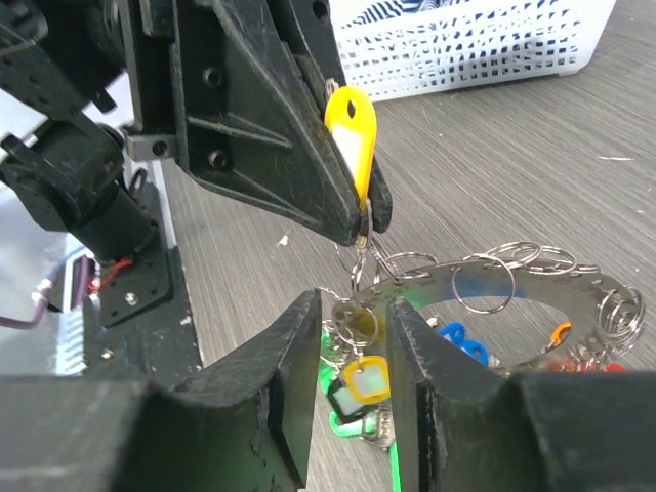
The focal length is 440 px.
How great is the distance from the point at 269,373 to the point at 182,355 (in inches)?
12.27

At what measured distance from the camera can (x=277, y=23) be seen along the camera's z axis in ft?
0.497

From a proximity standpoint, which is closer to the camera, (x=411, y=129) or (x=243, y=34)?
(x=243, y=34)

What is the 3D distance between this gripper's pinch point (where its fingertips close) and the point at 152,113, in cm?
10.5

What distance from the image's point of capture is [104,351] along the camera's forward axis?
15.49 inches

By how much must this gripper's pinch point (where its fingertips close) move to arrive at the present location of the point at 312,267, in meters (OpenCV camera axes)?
(-0.021, -0.002, 0.232)

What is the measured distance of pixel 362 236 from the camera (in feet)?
0.447

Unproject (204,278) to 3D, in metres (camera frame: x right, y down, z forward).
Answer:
(-0.113, 0.030, 0.418)

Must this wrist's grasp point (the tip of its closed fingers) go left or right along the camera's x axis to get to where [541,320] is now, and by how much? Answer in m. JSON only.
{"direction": "right", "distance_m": 0.132}

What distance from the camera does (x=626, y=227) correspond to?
0.302m

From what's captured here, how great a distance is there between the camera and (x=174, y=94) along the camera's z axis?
0.167 meters

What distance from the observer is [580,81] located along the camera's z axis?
422 millimetres

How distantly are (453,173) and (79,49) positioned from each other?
0.958 ft

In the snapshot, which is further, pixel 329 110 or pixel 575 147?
pixel 575 147

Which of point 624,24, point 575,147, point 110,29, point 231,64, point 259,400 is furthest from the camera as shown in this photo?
point 624,24

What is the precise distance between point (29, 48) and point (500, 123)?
0.368 m

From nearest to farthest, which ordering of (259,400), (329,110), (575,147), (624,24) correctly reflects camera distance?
1. (259,400)
2. (329,110)
3. (575,147)
4. (624,24)

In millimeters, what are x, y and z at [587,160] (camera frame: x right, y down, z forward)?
(217, -71, 354)

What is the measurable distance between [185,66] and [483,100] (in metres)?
0.373

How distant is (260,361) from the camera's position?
8.8 cm

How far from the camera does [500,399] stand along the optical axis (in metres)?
0.038

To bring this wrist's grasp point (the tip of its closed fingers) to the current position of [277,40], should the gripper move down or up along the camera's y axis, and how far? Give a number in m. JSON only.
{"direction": "up", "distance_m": 0.085}

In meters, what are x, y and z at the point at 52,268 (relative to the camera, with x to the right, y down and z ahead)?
(-0.304, 0.025, 0.511)

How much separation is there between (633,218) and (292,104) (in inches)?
11.38

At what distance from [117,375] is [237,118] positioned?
0.957ft

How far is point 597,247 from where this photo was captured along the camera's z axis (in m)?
0.300

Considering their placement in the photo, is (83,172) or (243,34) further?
(83,172)
